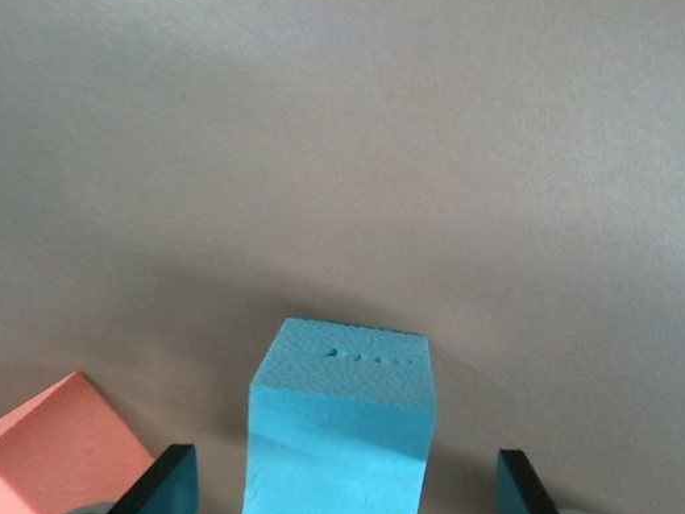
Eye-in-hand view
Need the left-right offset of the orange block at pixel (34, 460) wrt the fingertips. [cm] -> Left: 11.4 cm
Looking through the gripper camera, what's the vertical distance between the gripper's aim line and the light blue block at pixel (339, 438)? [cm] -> Up: 1.3 cm
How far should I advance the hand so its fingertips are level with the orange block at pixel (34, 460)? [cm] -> 1.7 cm
